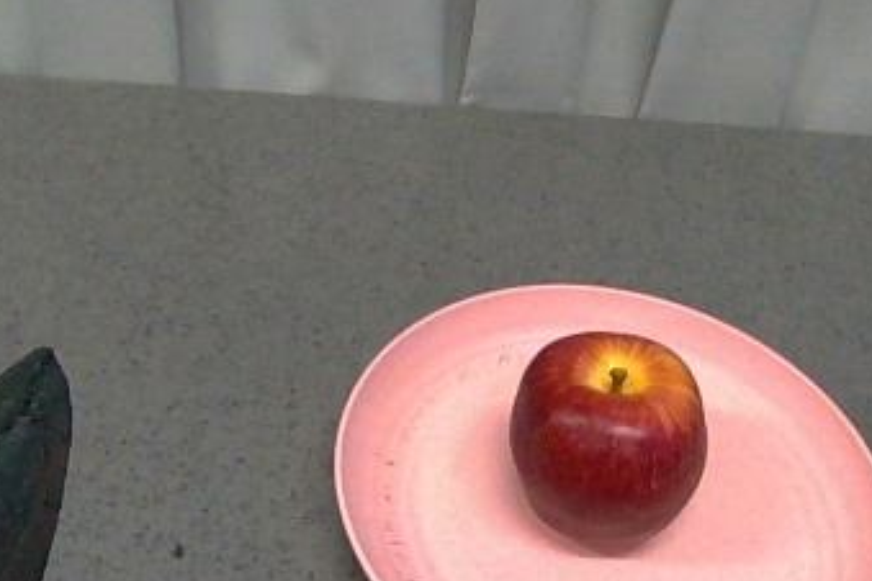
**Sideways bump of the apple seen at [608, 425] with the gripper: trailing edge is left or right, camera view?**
left

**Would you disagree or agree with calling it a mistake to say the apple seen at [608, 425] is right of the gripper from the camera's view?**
disagree

